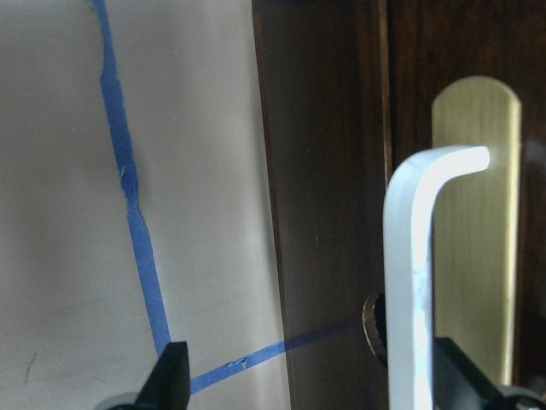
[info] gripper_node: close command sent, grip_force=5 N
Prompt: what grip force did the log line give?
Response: 5 N

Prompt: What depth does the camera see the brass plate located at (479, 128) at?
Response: 4.8 inches.

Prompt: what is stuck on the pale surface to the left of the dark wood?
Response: strips of blue tape

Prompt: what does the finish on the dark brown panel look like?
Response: it looks like dark wood grain with a slight shine.

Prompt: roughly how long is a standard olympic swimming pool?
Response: 50 metres

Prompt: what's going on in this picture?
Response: a close-up from a gripper camera shows a white handle on a gold-coloured plate fixed to dark wood, beside a pale surface marked with blue tape.

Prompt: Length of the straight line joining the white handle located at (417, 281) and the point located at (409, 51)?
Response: 3.2 inches.

